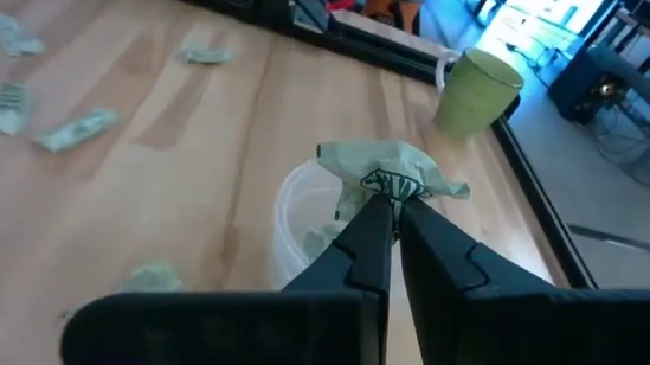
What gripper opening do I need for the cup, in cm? Around 9.8 cm across.
